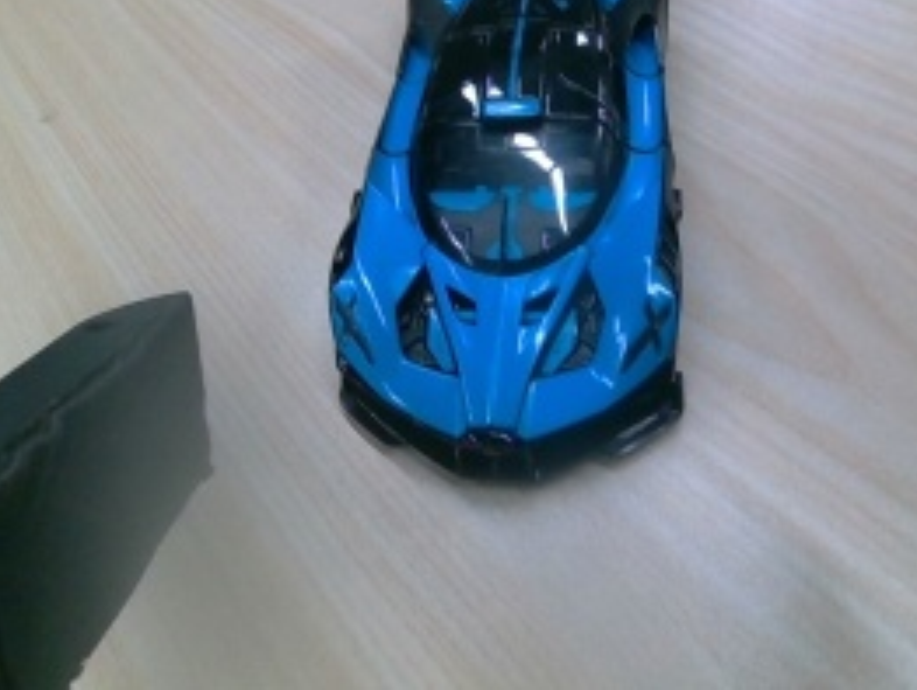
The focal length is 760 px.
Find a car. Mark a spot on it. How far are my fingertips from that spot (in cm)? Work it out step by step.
Where the fingertips would meet: pixel (566, 313), depth ≈ 11.2 cm
Car: pixel (505, 299), depth ≈ 13.9 cm
Ahead = object depth − fingertip depth = 13.9 − 11.2 = 2.7 cm
Right of the fingertips ≈ -0.9 cm
Down from the fingertips ≈ -0.1 cm
Distance = √(ahead² + right² + down²) = √(2.7² + (-0.9)² + (-0.1)²) = 2.8 cm
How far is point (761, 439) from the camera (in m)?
0.14
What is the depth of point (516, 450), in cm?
13.1
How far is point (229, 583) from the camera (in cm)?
13.7
